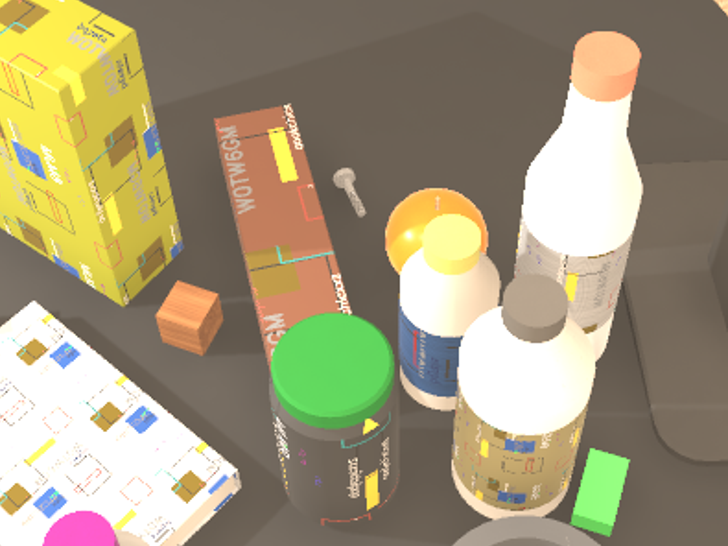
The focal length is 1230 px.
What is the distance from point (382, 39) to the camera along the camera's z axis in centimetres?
90.9

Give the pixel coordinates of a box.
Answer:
(279, 222)

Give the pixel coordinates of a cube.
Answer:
[190,318]

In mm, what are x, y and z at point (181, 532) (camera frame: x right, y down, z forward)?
(-98, 139, 669)

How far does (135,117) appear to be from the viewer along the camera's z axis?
681 mm

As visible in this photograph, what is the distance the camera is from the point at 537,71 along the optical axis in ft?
2.905

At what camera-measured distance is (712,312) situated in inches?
29.34

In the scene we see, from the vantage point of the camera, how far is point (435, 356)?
2.219 feet

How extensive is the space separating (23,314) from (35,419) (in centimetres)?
7.5

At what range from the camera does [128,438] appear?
2.263 ft

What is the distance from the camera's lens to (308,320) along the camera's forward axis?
2.013 ft

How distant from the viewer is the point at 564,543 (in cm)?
61.9

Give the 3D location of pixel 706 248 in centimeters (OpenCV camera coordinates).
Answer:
(21.5, -1.6, 77.4)
